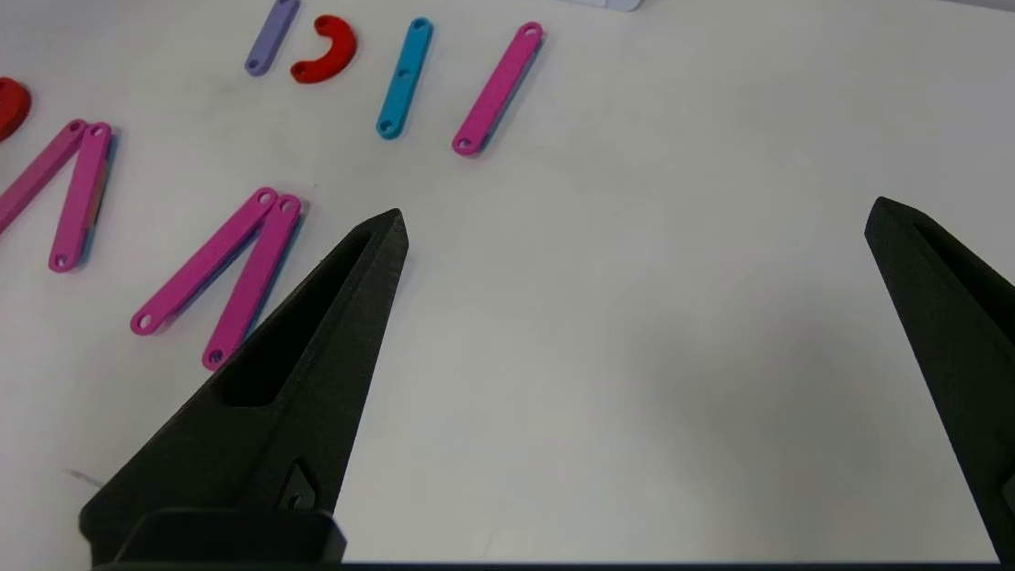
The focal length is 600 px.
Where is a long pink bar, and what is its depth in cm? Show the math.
Location: (233, 233)
Opposite edges: (137, 333), (275, 191)
Size in the image = √((275 - 137)² + (333 - 191)²) = 198 px
Actual size ≈ 13.0 cm
Distance from the camera = focal length · actual size / size in the image = 600 · 13.0 / 198 = 39.4 cm
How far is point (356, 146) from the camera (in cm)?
45.7
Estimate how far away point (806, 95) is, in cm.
44.1
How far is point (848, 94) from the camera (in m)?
0.438
